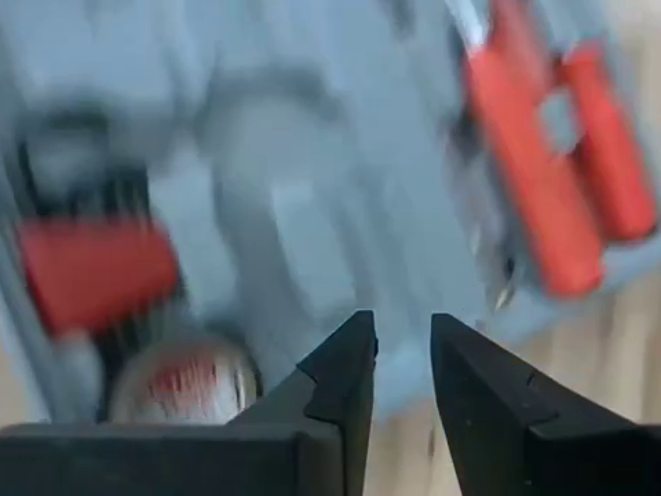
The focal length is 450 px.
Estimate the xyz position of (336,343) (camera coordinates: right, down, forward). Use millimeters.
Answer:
(1, 18, 85)

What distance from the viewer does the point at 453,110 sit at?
16.7 centimetres

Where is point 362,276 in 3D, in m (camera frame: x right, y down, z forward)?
(0.011, 0.009, 0.147)

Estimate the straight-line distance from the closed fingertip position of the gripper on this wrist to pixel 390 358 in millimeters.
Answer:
38

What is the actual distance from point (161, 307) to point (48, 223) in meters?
0.038

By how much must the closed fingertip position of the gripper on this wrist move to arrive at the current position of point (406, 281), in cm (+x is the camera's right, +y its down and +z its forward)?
(0.9, -0.9, 4.0)

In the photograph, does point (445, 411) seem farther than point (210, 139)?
No

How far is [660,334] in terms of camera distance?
8.57 inches

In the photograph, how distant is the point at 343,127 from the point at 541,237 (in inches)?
3.19

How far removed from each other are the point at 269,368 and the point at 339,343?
0.196 ft

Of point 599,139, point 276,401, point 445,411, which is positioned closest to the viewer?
point 276,401

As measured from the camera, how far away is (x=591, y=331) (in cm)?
20.3

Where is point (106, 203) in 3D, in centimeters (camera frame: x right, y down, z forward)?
(-6.4, -1.3, 13.3)

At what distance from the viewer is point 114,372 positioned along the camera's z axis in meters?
0.128

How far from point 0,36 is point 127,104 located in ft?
0.122

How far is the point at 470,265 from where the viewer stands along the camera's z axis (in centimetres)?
15.5

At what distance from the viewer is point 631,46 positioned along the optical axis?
23.7 cm

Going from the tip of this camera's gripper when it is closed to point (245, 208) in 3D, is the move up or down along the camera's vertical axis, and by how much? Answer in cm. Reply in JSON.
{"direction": "up", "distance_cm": 3.2}

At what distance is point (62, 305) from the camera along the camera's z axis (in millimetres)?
126

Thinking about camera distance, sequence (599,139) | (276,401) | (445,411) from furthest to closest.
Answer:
(599,139), (445,411), (276,401)

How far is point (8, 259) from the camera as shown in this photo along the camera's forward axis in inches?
4.93

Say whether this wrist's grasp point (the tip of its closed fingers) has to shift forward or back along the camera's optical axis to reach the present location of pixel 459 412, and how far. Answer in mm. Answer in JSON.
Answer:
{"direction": "back", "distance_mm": 29}

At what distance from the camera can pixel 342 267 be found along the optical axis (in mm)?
145

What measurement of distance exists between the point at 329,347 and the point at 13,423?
0.359 ft

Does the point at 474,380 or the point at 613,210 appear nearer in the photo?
the point at 474,380

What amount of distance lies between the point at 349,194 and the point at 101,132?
76 millimetres
